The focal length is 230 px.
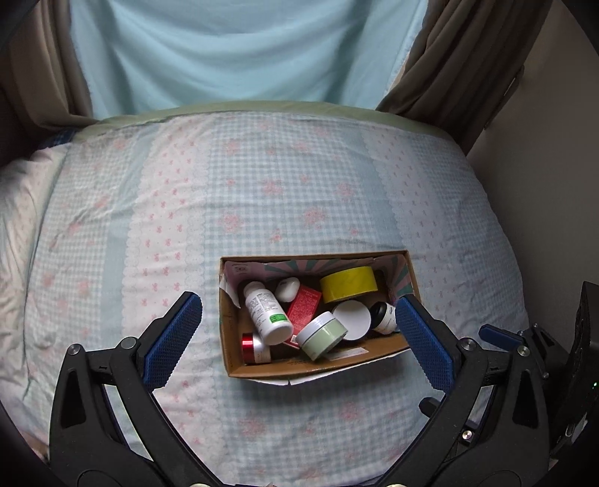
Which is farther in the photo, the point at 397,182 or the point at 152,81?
the point at 152,81

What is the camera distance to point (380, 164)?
1.911 ft

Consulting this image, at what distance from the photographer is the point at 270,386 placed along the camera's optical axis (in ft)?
1.051

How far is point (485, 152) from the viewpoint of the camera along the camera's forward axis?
0.739 m

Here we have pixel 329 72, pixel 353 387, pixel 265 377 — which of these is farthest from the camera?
pixel 329 72

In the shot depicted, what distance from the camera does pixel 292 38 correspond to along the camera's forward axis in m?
0.602

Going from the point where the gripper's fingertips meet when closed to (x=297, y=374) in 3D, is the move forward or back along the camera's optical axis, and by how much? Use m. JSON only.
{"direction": "forward", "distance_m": 0.136}

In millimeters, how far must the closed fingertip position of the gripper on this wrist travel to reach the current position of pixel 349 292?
227

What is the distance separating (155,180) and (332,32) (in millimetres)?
751

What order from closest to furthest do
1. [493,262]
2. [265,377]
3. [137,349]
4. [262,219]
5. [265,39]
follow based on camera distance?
[137,349] < [265,377] < [262,219] < [493,262] < [265,39]

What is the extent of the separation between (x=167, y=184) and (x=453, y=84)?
3.241 ft

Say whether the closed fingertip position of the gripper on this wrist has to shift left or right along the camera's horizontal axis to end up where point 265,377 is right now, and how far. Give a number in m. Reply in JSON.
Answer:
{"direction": "left", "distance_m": 0.044}

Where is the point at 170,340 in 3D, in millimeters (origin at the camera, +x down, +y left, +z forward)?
(48, 55, 80)

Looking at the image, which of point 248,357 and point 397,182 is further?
point 397,182

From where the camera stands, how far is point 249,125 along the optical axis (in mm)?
564

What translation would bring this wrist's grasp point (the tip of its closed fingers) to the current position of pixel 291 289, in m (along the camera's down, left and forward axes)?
(0.060, 0.012, 0.232)

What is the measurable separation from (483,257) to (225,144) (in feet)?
2.541

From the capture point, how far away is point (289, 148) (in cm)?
54.9

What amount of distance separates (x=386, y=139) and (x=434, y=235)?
32.3cm

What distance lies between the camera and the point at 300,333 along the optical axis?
0.966 ft

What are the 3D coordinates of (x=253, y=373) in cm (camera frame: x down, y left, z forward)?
(18.6, 5.9, 25.2)

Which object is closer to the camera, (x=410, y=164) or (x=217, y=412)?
(x=217, y=412)

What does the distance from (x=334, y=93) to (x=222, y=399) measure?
1062 mm

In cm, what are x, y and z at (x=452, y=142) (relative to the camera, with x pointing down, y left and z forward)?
(-35.0, -62.1, 73.4)

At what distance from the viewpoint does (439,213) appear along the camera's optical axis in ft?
1.791

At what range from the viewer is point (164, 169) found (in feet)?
1.544

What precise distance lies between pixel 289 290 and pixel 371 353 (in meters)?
0.164
